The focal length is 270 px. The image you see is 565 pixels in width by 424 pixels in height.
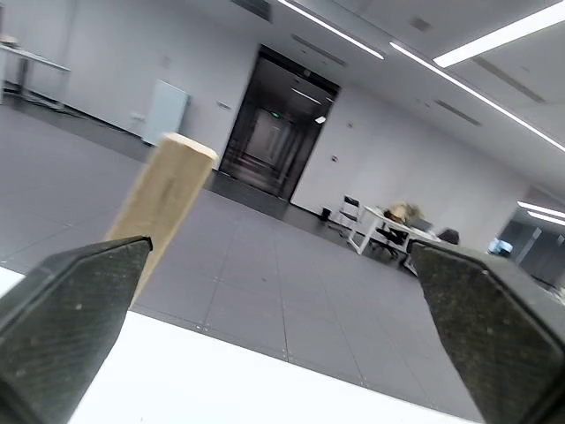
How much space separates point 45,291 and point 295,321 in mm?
1939

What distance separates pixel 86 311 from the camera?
63mm

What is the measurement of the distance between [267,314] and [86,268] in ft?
6.046

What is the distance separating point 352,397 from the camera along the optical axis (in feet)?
1.128

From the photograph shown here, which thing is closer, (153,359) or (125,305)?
(125,305)

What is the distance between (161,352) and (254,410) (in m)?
0.114

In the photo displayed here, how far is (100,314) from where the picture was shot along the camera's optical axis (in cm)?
6.9

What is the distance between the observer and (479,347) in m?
0.063

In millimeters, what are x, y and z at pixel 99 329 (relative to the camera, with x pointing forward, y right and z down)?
(68, -46, 26)

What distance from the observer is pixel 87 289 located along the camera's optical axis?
0.208 ft

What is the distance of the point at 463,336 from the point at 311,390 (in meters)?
0.309

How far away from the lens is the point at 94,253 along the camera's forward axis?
6.6cm

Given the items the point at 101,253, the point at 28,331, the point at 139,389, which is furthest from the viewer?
the point at 139,389

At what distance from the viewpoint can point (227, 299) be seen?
1764mm

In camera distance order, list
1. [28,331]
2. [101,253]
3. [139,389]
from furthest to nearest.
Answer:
[139,389]
[101,253]
[28,331]

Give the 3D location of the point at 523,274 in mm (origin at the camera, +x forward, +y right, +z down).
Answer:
(60, 55, 11)

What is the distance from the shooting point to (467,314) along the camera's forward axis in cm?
6.7

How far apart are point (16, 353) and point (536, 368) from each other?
92 mm

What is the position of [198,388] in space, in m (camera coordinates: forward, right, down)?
(0.267, -0.082, 0.160)

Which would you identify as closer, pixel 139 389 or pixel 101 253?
pixel 101 253

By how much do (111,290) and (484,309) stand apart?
0.093 m

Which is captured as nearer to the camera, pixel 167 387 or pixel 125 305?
pixel 125 305

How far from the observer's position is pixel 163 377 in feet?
0.859
